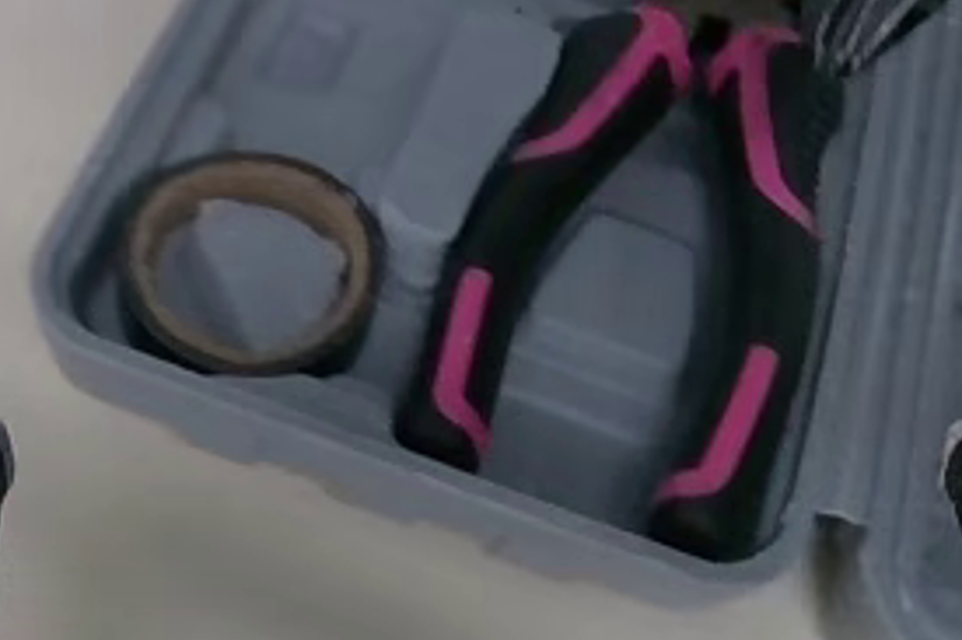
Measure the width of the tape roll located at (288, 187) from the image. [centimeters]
4.1 centimeters
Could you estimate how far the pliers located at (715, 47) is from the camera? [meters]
0.252 meters
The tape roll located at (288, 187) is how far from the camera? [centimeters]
22.7 centimeters
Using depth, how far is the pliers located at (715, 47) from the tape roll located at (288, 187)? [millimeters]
86 millimeters
